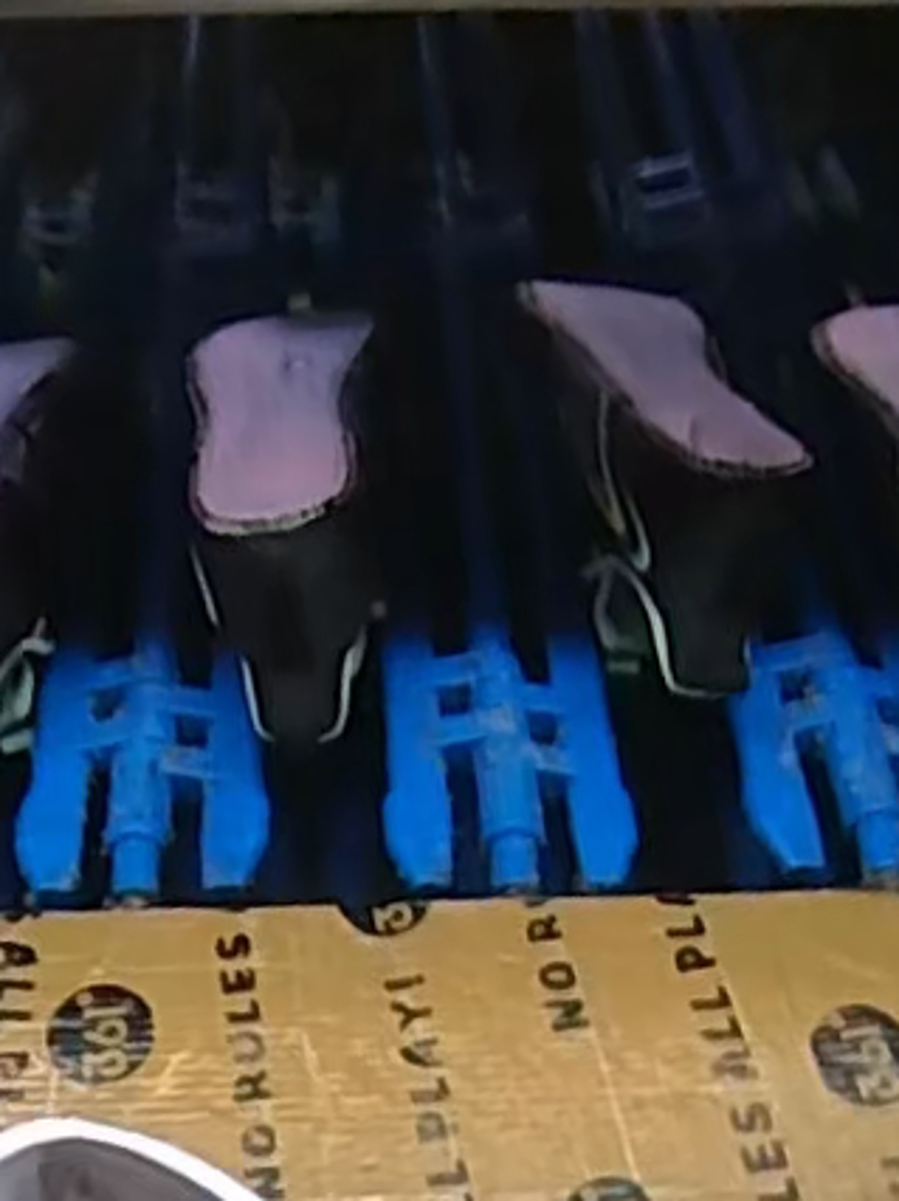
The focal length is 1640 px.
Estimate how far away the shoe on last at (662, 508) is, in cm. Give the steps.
Endpoints: (630, 288), (727, 698)
Real span ~ 17.4 cm
Span in pixels = sqrt((727 - 630)**2 + (698 - 288)**2) = 421 px
Distance from the camera = focal length * real span / span in pixels = 1640 * 17.4 / 421 = 67.8 cm
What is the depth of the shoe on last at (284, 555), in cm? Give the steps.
Endpoints: (278, 315), (289, 747)
Real span ~ 17.5 cm
Span in pixels = sqrt((289 - 278)**2 + (747 - 315)**2) = 432 px
Distance from the camera = focal length * real span / span in pixels = 1640 * 17.5 / 432 = 66.4 cm
